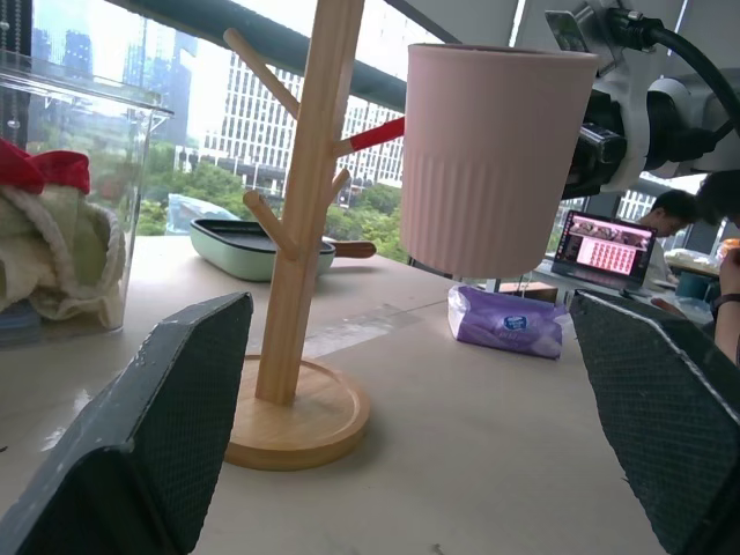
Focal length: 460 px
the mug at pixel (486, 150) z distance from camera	21.0cm
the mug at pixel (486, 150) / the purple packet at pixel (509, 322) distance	36.3cm
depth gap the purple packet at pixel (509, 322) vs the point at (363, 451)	24.6cm
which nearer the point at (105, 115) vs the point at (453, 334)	the point at (105, 115)
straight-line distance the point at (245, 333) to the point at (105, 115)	30.2cm
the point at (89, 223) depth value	32.4cm
